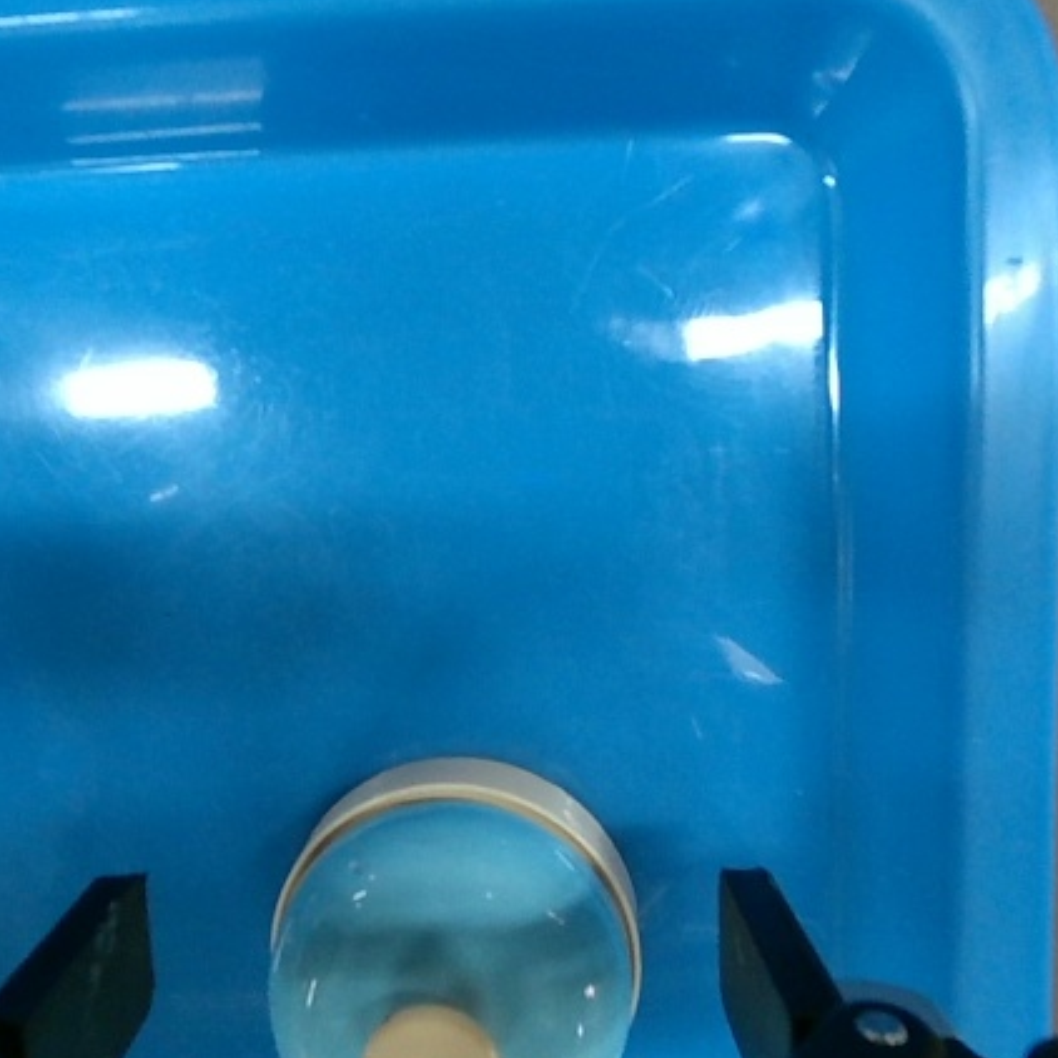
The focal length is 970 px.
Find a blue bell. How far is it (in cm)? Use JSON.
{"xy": [450, 948], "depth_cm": 14.5}
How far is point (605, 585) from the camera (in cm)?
17.0
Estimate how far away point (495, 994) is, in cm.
14.3
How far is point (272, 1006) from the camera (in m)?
0.155
